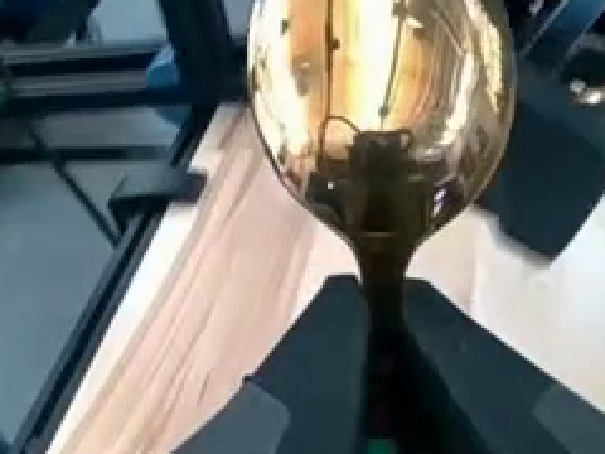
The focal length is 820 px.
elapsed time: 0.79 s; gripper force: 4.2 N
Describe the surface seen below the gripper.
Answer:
It is a light wooden tabletop with visible grain.
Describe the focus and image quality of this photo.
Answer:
The image is somewhat blurry and low in resolution, with bright glare in places.
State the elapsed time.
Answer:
0.79 s
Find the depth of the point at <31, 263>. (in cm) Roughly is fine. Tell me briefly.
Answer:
Depth: 167 cm.
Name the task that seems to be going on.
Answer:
Holding or moving a gold spoon
